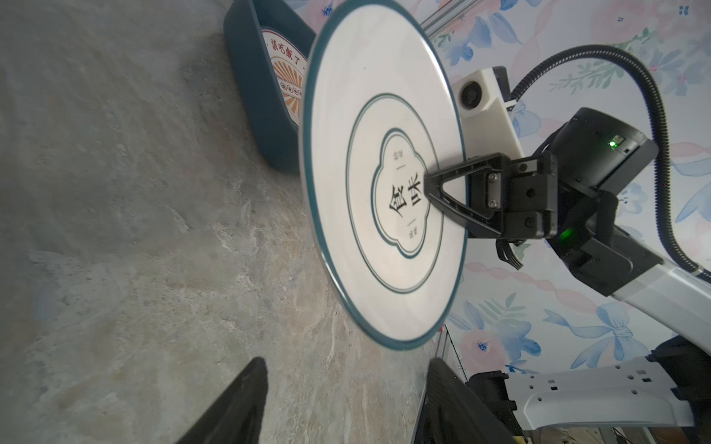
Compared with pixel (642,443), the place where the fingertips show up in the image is higher.
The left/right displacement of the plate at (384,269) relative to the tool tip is 2.0 cm to the right.
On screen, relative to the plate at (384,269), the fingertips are lower.
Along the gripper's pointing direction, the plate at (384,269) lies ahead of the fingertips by 5.6 cm.
